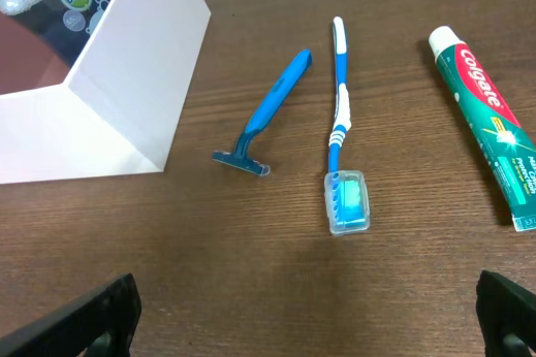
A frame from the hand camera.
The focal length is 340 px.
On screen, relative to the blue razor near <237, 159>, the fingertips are lower.
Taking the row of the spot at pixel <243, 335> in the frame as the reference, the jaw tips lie above it.
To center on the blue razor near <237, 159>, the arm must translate left.
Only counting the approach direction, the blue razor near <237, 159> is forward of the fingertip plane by 14.1 centimeters.
